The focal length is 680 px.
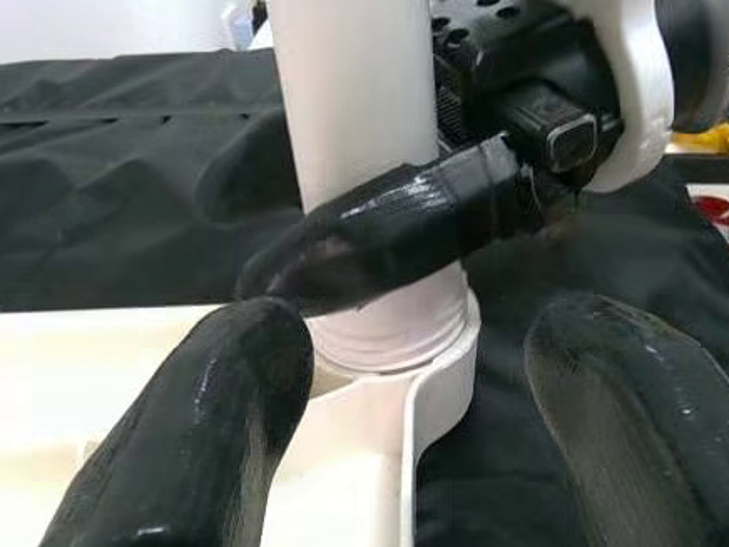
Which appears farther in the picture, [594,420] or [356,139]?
[356,139]

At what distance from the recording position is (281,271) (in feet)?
0.553

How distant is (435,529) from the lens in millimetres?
188

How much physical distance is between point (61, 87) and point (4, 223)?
0.148m

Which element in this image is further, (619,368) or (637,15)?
(637,15)

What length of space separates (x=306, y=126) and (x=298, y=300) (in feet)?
0.148

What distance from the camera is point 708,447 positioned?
0.202 feet

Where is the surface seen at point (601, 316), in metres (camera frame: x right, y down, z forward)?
(0.030, 0.006, 0.086)

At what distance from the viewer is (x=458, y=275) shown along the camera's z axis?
7.69 inches

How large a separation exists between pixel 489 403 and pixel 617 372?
0.489ft

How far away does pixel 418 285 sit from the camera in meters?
0.183

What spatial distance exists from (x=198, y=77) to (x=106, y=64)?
74 millimetres

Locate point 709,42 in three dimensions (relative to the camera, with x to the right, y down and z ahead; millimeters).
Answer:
(97, -65, 193)

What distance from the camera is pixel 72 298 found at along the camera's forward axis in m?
0.282

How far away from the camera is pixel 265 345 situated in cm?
8.7

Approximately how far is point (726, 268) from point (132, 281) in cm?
23.9

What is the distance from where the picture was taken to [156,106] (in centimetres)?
41.6

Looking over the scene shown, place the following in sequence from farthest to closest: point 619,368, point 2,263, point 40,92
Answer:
point 40,92 > point 2,263 > point 619,368

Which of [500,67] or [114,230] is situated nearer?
[500,67]

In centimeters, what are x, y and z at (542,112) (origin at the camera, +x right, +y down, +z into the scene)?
(4.3, -3.9, 16.7)

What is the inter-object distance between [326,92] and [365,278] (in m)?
0.047

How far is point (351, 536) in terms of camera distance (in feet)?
0.588

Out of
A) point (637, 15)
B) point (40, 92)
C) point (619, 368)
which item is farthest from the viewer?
point (40, 92)
